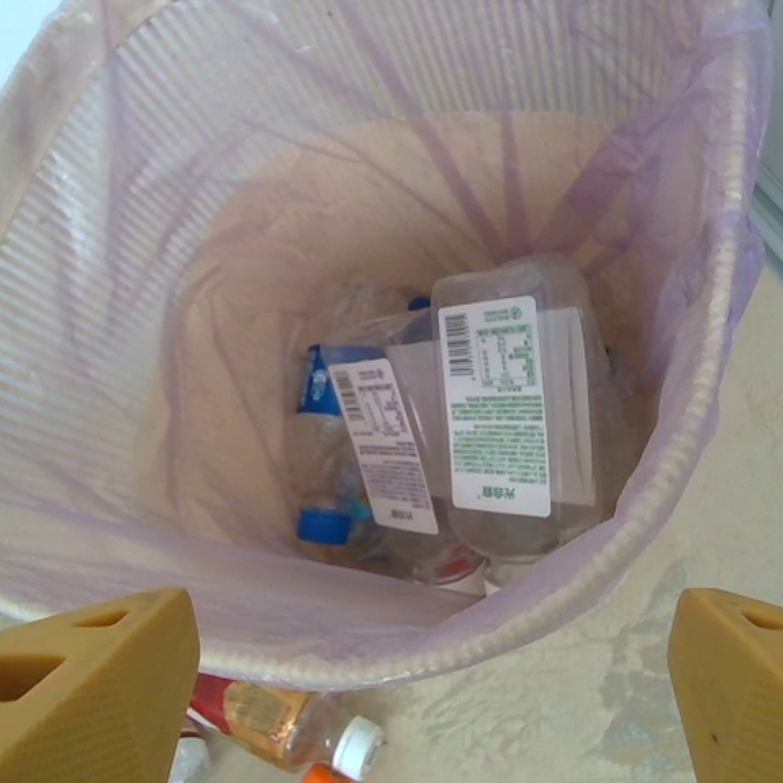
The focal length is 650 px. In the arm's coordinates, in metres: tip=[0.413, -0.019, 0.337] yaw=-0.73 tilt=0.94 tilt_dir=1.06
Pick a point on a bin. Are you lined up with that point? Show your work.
Bin: pixel (123, 325)
Spot straight below the gripper: (471, 631)
Error right in the picture ~ -0.170 m
Error up in the picture ~ 0.131 m
Picture right, in the arm's axes = (cos(yaw), sin(yaw)) = (cos(-0.73), sin(-0.73)) = (0.745, -0.667)
Picture up, in the arm's axes = (-sin(yaw), cos(yaw)) = (0.667, 0.745)
Move = error right * picture right + error up * picture up = -0.170 * (0.745, -0.667) + 0.131 * (0.667, 0.745) = (-0.039, 0.211) m
New position = tip + move = (0.413, -0.019) + (-0.039, 0.211) = (0.374, 0.192) m
Length of the move = sqrt((-0.039)**2 + 0.211**2) = 0.215 m
Lined up (within 0.02 m)? 0.215 >= 0.02, so no
